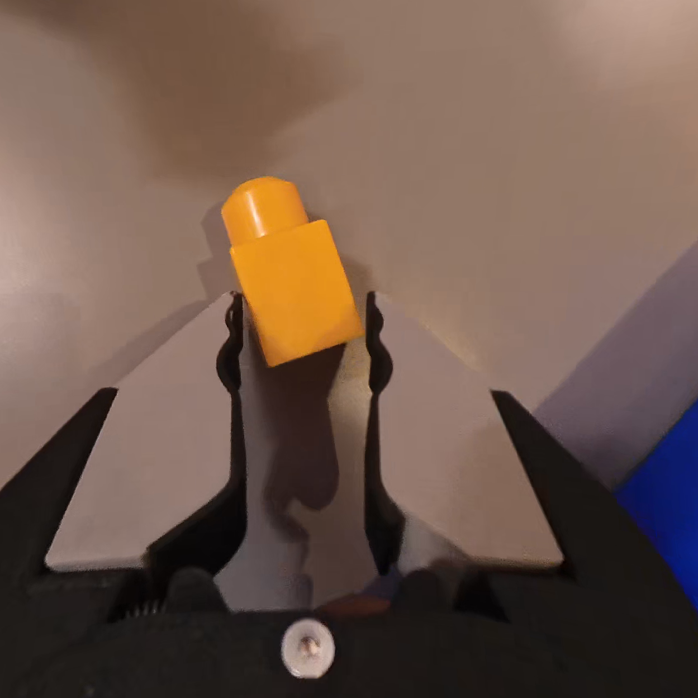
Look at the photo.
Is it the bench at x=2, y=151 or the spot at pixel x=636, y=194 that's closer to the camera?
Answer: The bench at x=2, y=151.
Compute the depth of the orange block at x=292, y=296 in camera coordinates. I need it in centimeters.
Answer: 12.9 centimeters.
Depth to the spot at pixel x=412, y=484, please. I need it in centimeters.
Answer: 7.5 centimeters.
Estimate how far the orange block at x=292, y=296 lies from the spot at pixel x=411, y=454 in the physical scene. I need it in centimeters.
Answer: 6.6 centimeters.
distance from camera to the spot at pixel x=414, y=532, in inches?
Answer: 2.7 inches.
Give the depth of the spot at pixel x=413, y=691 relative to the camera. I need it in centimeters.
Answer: 4.8 centimeters.
